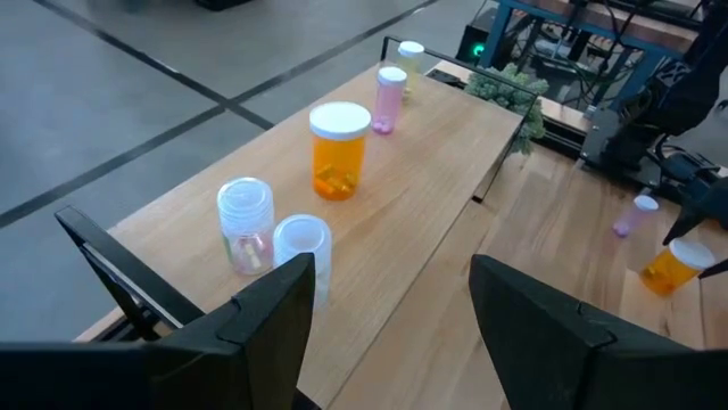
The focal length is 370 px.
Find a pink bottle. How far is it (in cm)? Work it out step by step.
Location: (393, 75)
Opposite edges: (385, 133), (393, 66)
Size in the image = √((393 - 385)² + (133 - 66)²) = 67 px
Actual size ≈ 6.5 cm
Distance from the camera = focal length · actual size / size in the image = 370 · 6.5 / 67 = 35.9 cm
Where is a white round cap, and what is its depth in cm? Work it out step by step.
Location: (339, 119)
Opposite edges: (309, 121), (370, 121)
Size in the image = 370 - 309 = 61 px
Actual size ≈ 4.4 cm
Distance from the camera = focal length · actual size / size in the image = 370 · 4.4 / 61 = 26.7 cm
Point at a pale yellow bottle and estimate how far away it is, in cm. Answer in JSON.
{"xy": [411, 50], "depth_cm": 39.6}
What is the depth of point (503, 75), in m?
0.521
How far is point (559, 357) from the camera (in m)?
0.066
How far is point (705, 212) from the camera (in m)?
0.448
